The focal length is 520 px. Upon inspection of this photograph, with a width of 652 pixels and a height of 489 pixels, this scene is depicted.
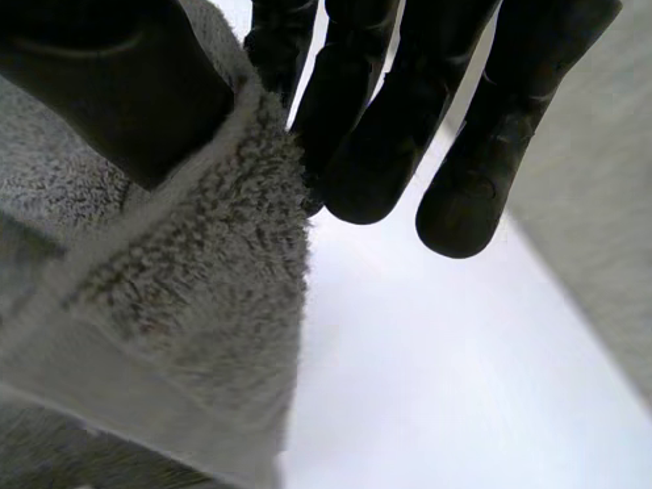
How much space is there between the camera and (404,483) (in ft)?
1.188

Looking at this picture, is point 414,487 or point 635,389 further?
point 635,389

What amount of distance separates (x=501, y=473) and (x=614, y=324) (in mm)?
310

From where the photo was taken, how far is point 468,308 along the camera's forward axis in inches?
20.30

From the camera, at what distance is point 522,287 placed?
0.605m

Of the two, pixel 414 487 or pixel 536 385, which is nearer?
pixel 414 487

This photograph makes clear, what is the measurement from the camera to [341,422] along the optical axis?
0.355 meters

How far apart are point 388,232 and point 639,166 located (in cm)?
30.5

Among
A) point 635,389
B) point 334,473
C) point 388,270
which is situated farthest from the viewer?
point 635,389

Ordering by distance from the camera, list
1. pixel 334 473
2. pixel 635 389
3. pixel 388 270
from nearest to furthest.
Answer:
pixel 334 473
pixel 388 270
pixel 635 389

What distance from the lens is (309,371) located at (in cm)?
35.9

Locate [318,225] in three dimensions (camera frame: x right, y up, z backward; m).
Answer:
(-0.007, 0.016, -0.434)

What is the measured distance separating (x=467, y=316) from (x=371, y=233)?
0.128 m

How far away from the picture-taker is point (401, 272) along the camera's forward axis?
1.556 ft

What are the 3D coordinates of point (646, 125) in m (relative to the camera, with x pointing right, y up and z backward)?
(0.338, 0.126, -0.571)

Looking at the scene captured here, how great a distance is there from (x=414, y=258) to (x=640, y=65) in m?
0.320

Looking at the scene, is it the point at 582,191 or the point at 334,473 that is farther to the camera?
the point at 582,191

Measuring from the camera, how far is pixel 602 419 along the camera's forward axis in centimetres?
56.4

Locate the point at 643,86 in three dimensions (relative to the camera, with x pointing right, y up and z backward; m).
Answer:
(0.331, 0.165, -0.564)

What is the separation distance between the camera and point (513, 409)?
477 millimetres

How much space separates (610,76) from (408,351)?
390 millimetres

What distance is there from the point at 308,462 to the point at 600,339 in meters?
0.478

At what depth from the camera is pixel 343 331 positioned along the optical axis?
395mm
